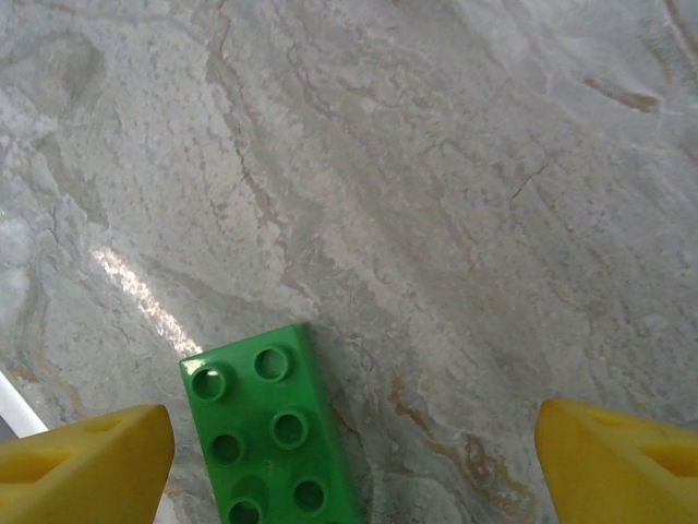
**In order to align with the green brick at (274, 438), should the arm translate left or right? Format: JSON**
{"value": "left"}

